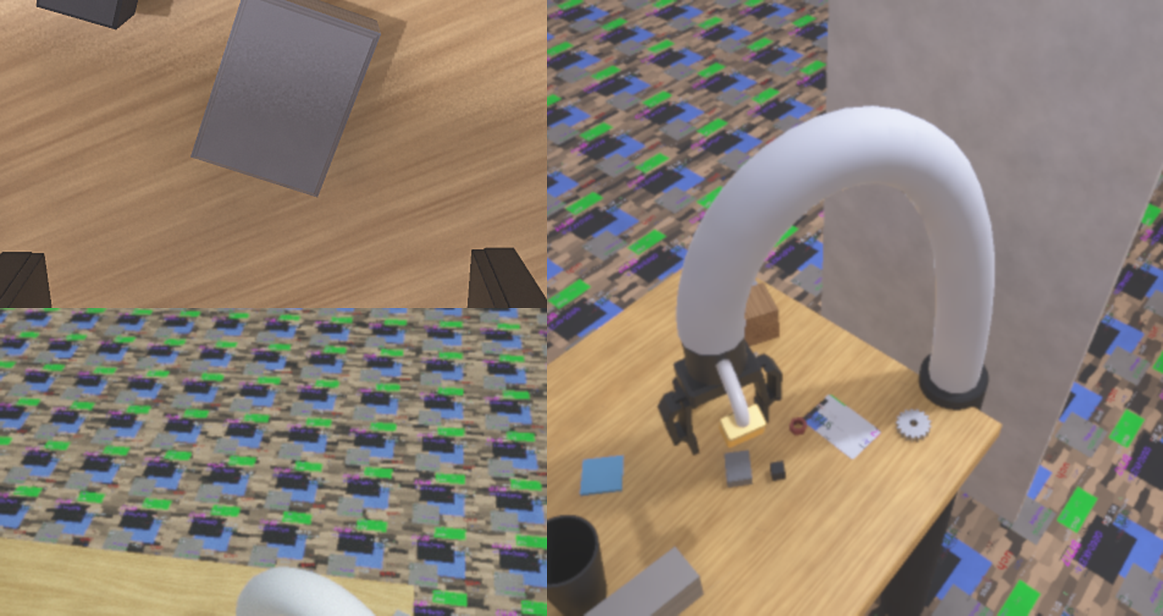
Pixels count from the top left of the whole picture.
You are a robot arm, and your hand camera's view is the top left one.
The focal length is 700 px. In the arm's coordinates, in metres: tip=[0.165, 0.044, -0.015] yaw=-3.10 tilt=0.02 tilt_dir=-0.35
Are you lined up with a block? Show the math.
Block: at (285, 87)
Going straight down, the gripper lands at: (274, 204)
Error right in the picture ≈ 0.004 m
Error up in the picture ≈ 0.034 m
Picture right, in the arm's axes = (cos(yaw), sin(yaw)) = (cos(-3.10), sin(-3.10)) = (-0.999, -0.042)
Picture up, in the arm's axes = (-sin(yaw), cos(yaw)) = (0.042, -0.999)
Move = error right * picture right + error up * picture up = 0.004 * (-0.999, -0.042) + 0.034 * (0.042, -0.999) = (-0.003, -0.034) m
New position = tip + move = (0.165, 0.044) + (-0.003, -0.034) = (0.162, 0.010) m
Distance to move = sqrt((-0.003)^2 + (-0.034)^2) = 0.034 m
Lined up (within 0.02 m)? 0.034 >= 0.02, so no
